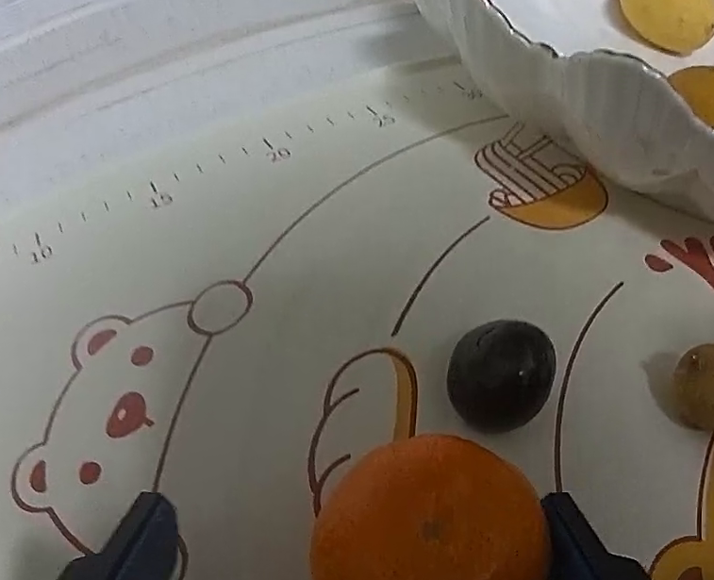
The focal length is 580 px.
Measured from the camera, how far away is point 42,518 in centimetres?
12.4

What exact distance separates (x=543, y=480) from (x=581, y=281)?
0.236 feet

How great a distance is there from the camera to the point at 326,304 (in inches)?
6.72

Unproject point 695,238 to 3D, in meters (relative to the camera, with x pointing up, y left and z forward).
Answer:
(0.022, -0.128, 0.193)

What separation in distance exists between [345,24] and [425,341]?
0.236m

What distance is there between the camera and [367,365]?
15.6 centimetres

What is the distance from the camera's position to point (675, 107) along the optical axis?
0.133 meters

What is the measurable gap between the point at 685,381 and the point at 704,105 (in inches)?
4.08

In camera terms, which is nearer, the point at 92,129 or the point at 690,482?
the point at 690,482

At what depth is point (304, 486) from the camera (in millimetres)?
132

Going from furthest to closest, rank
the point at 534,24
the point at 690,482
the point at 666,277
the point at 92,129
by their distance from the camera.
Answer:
the point at 534,24 > the point at 92,129 > the point at 666,277 > the point at 690,482

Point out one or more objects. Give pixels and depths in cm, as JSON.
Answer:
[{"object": "mat", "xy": [2, 388], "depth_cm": 15.1}]

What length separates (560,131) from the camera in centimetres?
19.0

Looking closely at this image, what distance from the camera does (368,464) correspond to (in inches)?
4.11

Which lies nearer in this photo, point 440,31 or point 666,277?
point 666,277

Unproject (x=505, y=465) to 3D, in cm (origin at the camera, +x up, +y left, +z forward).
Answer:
(-3.3, -2.8, 10.4)

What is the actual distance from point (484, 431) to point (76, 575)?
10.0cm

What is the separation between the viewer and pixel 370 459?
0.347ft
